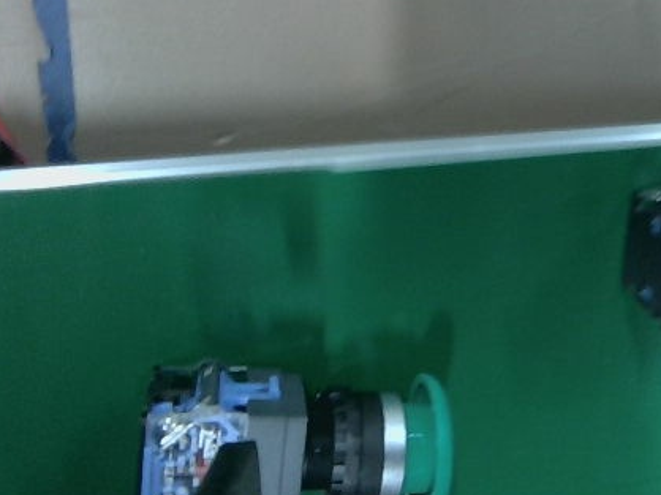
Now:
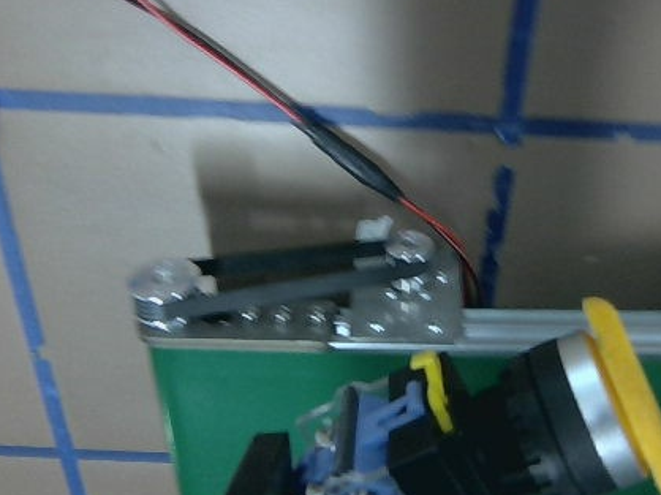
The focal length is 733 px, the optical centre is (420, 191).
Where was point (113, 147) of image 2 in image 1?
out of view
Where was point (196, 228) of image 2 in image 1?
out of view
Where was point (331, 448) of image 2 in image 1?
moved
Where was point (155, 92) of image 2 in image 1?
out of view
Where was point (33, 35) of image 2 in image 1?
out of view
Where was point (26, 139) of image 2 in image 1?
out of view
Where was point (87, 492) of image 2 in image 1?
out of view
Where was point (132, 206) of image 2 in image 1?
out of view
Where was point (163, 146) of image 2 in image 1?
out of view
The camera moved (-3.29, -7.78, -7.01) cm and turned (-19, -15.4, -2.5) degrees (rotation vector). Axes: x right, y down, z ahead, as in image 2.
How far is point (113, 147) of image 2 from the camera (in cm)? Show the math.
Match in image 1: out of view, so can't triangulate
Estimated depth ≈ 30.9 cm
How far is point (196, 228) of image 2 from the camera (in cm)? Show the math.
Match in image 1: out of view, so can't triangulate
Estimated depth ≈ 32.5 cm
